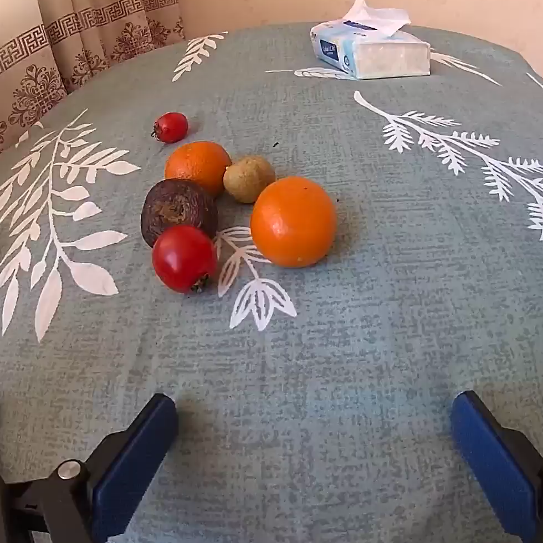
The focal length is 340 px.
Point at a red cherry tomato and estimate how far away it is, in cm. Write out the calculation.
Location: (183, 252)
Opposite edges: (164, 283), (204, 232)
Size in the image = sqrt((204 - 164)^2 + (283 - 232)^2) = 65 px
True size ≈ 2.7 cm
Distance from the camera = focal length * true size / size in the image = 340 * 2.7 / 65 = 14.1 cm
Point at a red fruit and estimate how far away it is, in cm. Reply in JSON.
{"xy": [171, 127], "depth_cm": 22.5}
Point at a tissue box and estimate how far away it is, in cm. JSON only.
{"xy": [353, 47], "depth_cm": 25.7}
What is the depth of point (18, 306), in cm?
14.9
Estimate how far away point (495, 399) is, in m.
0.11
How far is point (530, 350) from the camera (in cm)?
11.6
